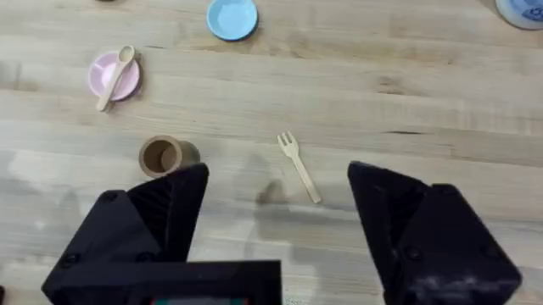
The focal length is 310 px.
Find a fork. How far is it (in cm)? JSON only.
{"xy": [285, 138], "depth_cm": 45.8}
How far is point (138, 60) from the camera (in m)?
0.486
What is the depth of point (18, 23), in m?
0.503
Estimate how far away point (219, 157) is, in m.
0.459
